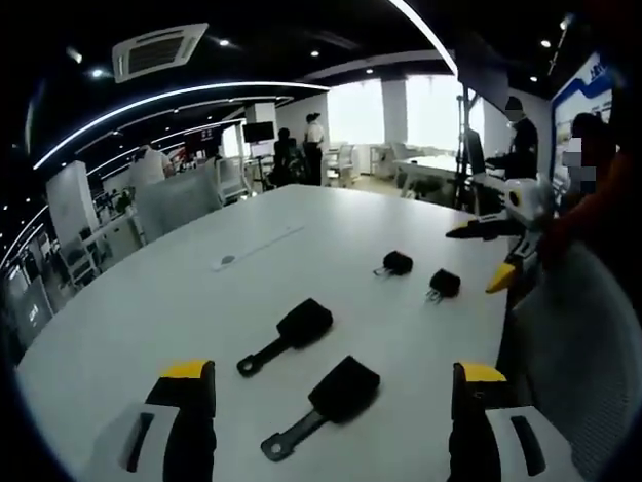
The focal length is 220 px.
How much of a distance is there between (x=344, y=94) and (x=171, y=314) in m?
5.629

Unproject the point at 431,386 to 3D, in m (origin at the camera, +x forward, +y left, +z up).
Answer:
(0.196, -0.135, -0.176)

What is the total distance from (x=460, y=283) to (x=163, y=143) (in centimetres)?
736.6

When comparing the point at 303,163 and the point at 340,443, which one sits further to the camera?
the point at 303,163

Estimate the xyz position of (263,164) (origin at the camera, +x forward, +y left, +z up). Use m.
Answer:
(4.242, 1.200, 1.593)

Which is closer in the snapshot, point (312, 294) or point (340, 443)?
point (340, 443)

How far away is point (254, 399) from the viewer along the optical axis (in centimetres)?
21.2

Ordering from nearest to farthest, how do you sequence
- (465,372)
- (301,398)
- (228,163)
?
(465,372), (301,398), (228,163)

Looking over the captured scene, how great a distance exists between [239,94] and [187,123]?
2.139 m

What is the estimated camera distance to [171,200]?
90.3 cm

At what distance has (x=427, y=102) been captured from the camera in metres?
3.289

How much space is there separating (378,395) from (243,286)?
0.337 m

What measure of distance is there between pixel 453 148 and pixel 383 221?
12.897 ft

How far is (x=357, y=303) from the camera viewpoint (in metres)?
0.353

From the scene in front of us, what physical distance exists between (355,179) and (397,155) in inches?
95.61

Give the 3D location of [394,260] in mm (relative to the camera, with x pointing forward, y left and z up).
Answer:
(411, -146, -37)

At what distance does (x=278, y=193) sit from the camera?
3.710 ft

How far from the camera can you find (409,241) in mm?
524

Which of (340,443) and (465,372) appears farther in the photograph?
(340,443)

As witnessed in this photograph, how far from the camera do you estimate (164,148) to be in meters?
4.871

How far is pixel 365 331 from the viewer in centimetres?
29.7

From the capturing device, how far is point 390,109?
3.897m

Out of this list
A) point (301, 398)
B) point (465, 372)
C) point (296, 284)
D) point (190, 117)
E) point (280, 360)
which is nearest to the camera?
point (465, 372)
